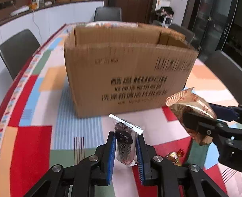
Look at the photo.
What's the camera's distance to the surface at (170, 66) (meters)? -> 0.193 m
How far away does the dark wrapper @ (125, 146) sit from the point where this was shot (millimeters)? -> 109 mm
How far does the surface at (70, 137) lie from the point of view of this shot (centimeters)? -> 21.0 cm
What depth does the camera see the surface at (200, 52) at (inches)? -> 56.2 in
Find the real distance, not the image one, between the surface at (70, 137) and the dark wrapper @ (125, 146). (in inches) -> 5.7 in
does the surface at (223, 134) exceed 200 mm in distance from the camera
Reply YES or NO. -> NO
